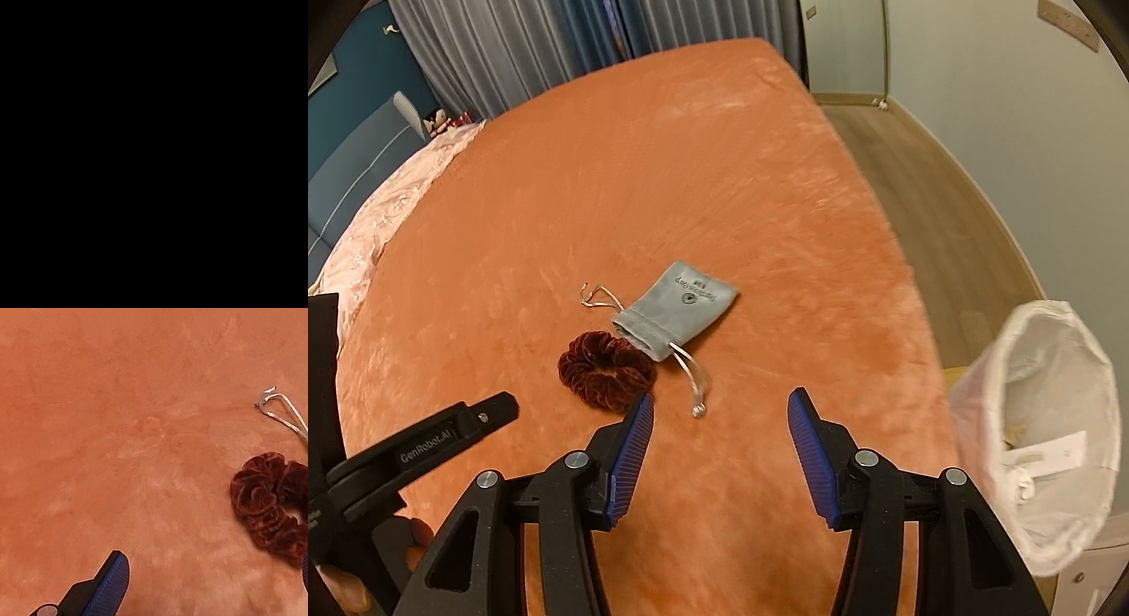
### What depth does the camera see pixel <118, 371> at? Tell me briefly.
Depth: 9.1 inches.

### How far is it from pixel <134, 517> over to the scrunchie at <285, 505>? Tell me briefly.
My estimate is 4.1 inches.

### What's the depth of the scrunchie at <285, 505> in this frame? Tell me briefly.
It's roughly 7.3 inches from the lens.

